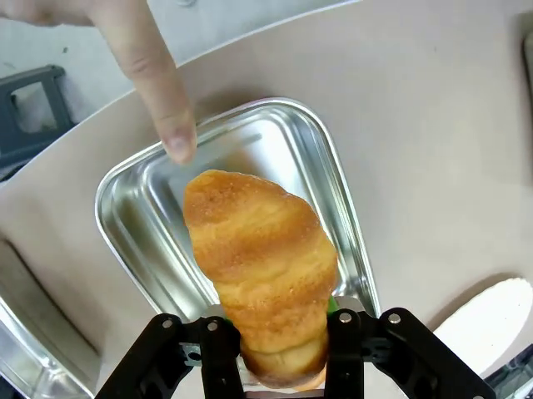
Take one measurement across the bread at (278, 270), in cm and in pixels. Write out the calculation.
Actual size ≈ 4.6 cm
Endpoints: (219, 299), (333, 244)
Apparent size = √((333 - 219)² + (299 - 244)²) = 127 px
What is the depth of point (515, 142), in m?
0.206
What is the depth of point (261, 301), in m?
0.097
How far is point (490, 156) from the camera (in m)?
0.209
